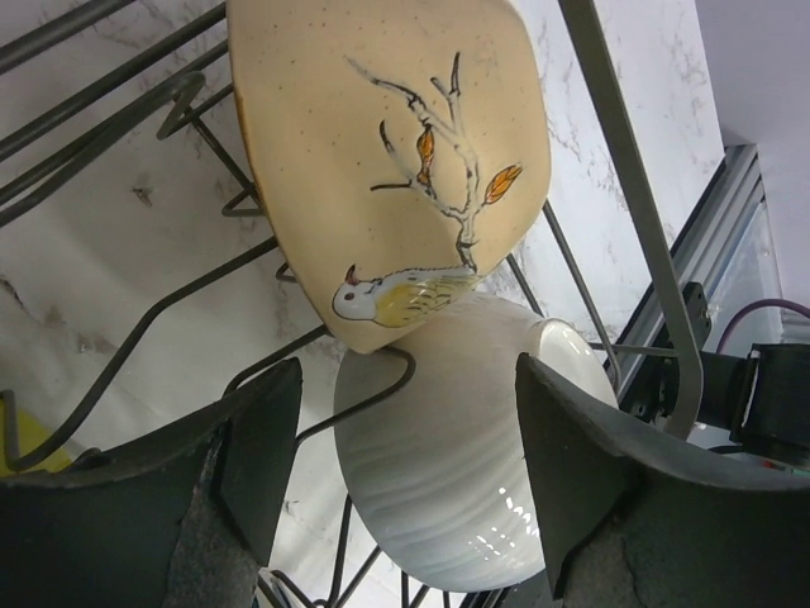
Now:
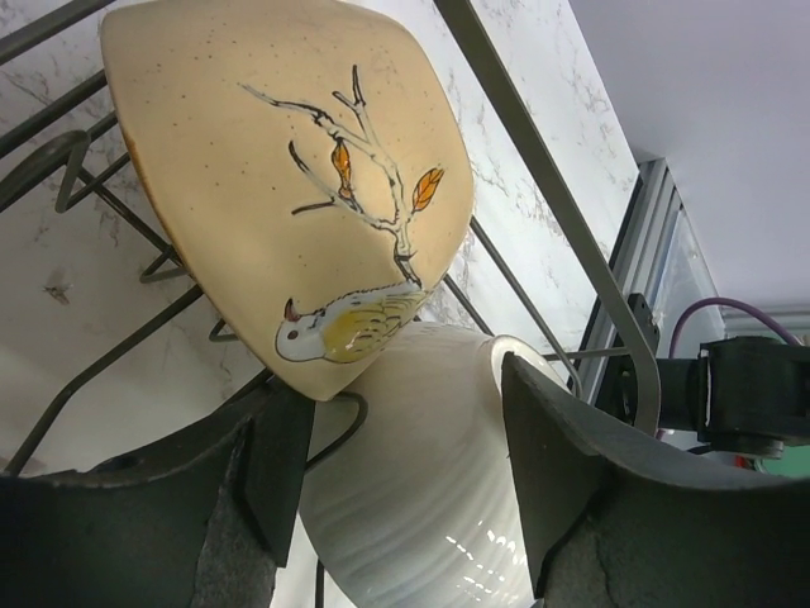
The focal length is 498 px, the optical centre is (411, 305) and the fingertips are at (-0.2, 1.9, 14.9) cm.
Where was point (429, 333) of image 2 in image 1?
[482, 304]
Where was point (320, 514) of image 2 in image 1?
[354, 453]
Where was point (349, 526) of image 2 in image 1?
[379, 469]
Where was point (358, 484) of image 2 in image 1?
[394, 433]
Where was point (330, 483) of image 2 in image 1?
[369, 427]
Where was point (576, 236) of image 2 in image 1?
[643, 222]
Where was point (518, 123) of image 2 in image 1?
[608, 104]
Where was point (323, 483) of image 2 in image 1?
[362, 426]
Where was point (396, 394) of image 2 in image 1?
[442, 358]
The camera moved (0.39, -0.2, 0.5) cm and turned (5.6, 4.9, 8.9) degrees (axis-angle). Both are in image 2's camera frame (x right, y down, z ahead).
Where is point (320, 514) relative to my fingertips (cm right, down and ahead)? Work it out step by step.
In image 1: (354, 453)
Lens distortion: small
With the camera's turn undone = (354, 453) rotated by (-5.6, -4.9, -8.9) degrees = (336, 521)
Parallax in x = 336 − 320 = 16 px
Pixels from centre = 336 − 411 = -75 px
Depth = (focal length × move right − pixels from centre × move ahead) ÷ parallax = (498 × 0.39 − (-75) × 0.5) ÷ 16 = (194.22 − (-37.5)) ÷ 16 = 231.72 ÷ 16 = 14.5 cm
Right of the camera = (x − centre x) × depth ÷ focal length = (320 − 411) × 14.5 ÷ 498 = -2.6 cm
Down from the camera = (y − centre y) × depth ÷ focal length = (514 − 305) × 14.5 ÷ 498 = 6.1 cm
From the fingertips = (right, down, depth) − fingertips = (-2.6, 6.1, 14.5) − (-0.2, 1.9, 14.9) = (-2.4, 4.2, -0.4) cm
Between the fingers? no
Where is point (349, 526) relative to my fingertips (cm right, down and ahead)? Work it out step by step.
In image 1: (379, 469)
Lens distortion: small
With the camera's turn undone = (379, 469) rotated by (-5.6, -4.9, -8.9) degrees = (365, 533)
Parallax in x = 365 − 349 = 16 px
Pixels from centre = 365 − 411 = -46 px
Depth = (focal length × move right − pixels from centre × move ahead) ÷ parallax = (498 × 0.39 − (-46) × 0.5) ÷ 16 = (194.22 − (-23)) ÷ 16 = 217.22 ÷ 16 = 13.6 cm
Right of the camera = (x − centre x) × depth ÷ focal length = (349 − 411) × 13.6 ÷ 498 = -1.7 cm
Down from the camera = (y − centre y) × depth ÷ focal length = (526 − 305) × 13.6 ÷ 498 = 6.0 cm
From the fingertips = (right, down, depth) − fingertips = (-1.7, 6.0, 13.6) − (-0.2, 1.9, 14.9) = (-1.5, 4.1, -1.3) cm
Between the fingers? maybe
